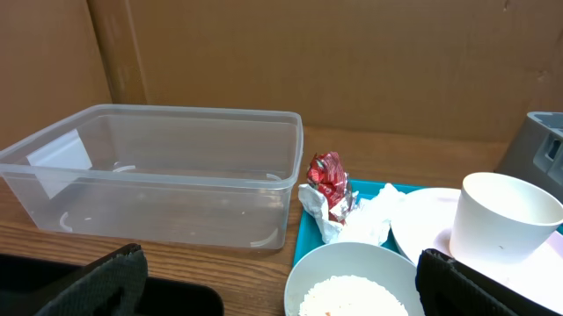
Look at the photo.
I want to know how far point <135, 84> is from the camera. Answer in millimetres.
676
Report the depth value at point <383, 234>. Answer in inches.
12.3
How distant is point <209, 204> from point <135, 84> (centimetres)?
53.5
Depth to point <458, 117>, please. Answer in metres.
0.560
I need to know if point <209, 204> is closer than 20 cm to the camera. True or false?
False.
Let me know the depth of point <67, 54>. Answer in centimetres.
58.4
